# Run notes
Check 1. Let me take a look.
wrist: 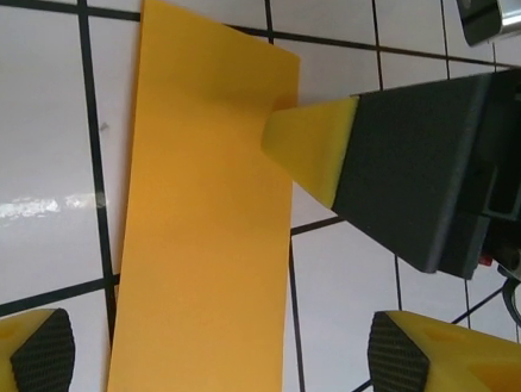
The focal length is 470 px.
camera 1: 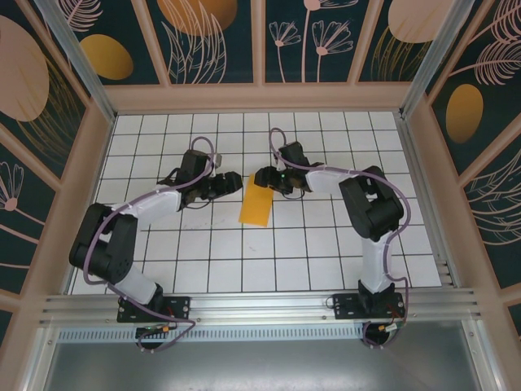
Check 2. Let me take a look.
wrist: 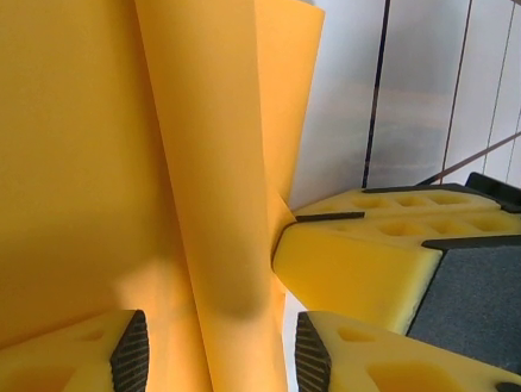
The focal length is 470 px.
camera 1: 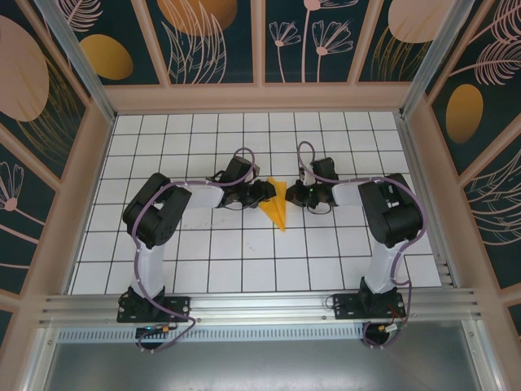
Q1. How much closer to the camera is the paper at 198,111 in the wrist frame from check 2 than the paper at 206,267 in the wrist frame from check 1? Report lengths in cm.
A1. 12.0

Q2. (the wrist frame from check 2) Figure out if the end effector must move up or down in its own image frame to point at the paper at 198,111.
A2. up

